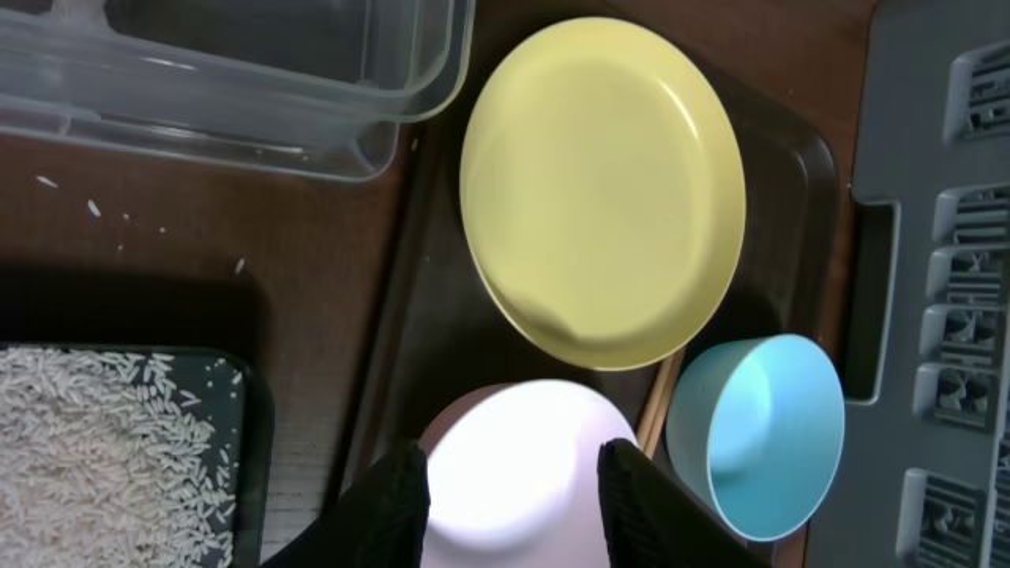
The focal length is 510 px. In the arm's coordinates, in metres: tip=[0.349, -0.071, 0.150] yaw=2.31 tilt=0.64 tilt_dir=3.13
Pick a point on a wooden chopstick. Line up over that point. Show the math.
Wooden chopstick: at (660, 395)
Spot straight below the gripper: (350, 355)
Offset right in the image ≈ 0.181 m
Offset up in the image ≈ -0.032 m
Image right, in the arm's axes = (cos(yaw), sin(yaw)) = (cos(2.31), sin(2.31)) = (-0.674, 0.739)
Image up, in the arm's axes = (-sin(yaw), cos(yaw)) = (-0.739, -0.674)
Move = offset right × image right + offset up × image up = 0.181 × (-0.674, 0.739) + (-0.032) × (-0.739, -0.674) = (-0.098, 0.155) m
Goal = tip + move = (0.349, -0.071) + (-0.098, 0.155) = (0.251, 0.084) m
Distance to move = √((-0.098)² + 0.155²) = 0.183 m
Lined up already (within 0.02 m)? 0.183 ≥ 0.02, so no
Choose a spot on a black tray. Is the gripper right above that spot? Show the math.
Black tray: at (450, 349)
Spot straight below the gripper: (350, 355)
Offset right in the image ≈ 0.048 m
Offset up in the image ≈ 0.001 m
Image right, in the arm's axes = (cos(yaw), sin(yaw)) = (cos(2.31), sin(2.31)) = (-0.674, 0.739)
Image up, in the arm's axes = (-sin(yaw), cos(yaw)) = (-0.739, -0.674)
Move = offset right × image right + offset up × image up = 0.048 × (-0.674, 0.739) + 0.001 × (-0.739, -0.674) = (-0.033, 0.035) m
Goal = tip + move = (0.349, -0.071) + (-0.033, 0.035) = (0.316, -0.036) m
Distance to move = √((-0.033)² + 0.035²) = 0.048 m
Lined up (within 0.02 m)? 0.048 ≥ 0.02, so no
